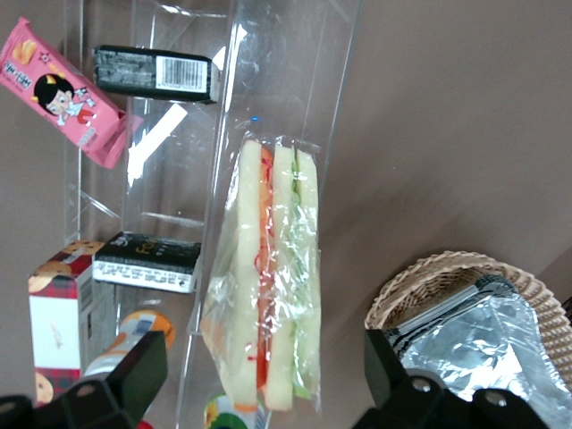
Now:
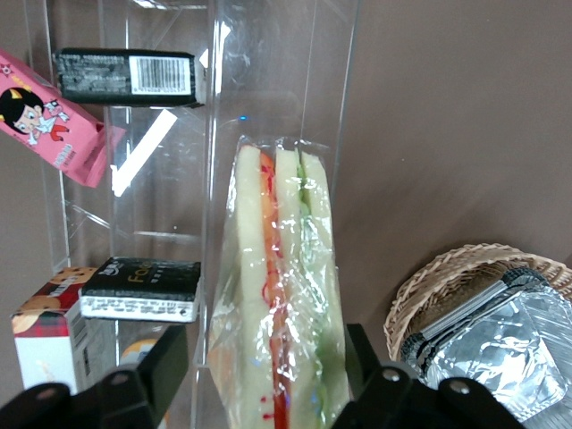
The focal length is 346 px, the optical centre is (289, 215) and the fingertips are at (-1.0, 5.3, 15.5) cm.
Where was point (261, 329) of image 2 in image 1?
[251, 290]
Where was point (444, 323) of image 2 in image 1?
[419, 320]
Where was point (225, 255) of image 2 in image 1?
[224, 232]
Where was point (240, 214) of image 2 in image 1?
[241, 197]
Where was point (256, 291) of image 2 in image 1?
[250, 260]
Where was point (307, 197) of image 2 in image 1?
[298, 188]
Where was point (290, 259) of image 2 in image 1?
[280, 237]
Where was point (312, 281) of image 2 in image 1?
[297, 257]
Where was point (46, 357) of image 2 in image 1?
[55, 317]
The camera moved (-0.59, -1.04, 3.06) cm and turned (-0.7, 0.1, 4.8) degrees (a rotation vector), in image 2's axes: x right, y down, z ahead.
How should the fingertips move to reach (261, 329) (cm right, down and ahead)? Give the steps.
Same point in image 1: (251, 290)
Lens distortion: small
Without the rotation = (251, 290) rotated by (0.7, -0.1, -4.8) degrees = (257, 289)
Shift in y = 289 - 329 = -40 px
Pixels from centre = 289 - 215 = 74 px
Depth = (focal length * move down - pixels from centre * move ahead) / shift = (346 * (-1.04) - 74 * 3.06) / (-40) = (-359.84 - 226.44) / (-40) = -586.28 / (-40) = 14.7 cm
Right of the camera = (x - centre x) * depth / focal length = (261 - 289) * 14.7 / 346 = -1.2 cm
Down from the camera = (y - centre y) * depth / focal length = (329 - 215) * 14.7 / 346 = 4.8 cm
From the fingertips = (right, down, depth) - fingertips = (-1.2, 4.8, 14.7) - (-1.0, 5.3, 15.5) = (-0.2, -0.5, -0.8) cm
Is that point where the fingertips would close? yes
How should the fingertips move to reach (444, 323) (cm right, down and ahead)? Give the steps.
Same point in image 1: (419, 320)
Lens distortion: small
Without the rotation = (419, 320) rotated by (0.7, -0.1, -4.8) degrees = (426, 304)
Shift in y = 304 - 323 = -19 px
Pixels from centre = 304 - 215 = 89 px
Depth = (focal length * move down - pixels from centre * move ahead) / shift = (346 * (-1.04) - 89 * 3.06) / (-19) = (-359.84 - 272.34) / (-19) = -632.18 / (-19) = 33.3 cm
Right of the camera: about 15.1 cm
Down from the camera: about 10.5 cm
From the fingertips = (right, down, depth) - fingertips = (15.1, 10.5, 33.3) - (-1.0, 5.3, 15.5) = (16.1, 5.2, 17.8) cm
Is that point where the fingertips would close? no
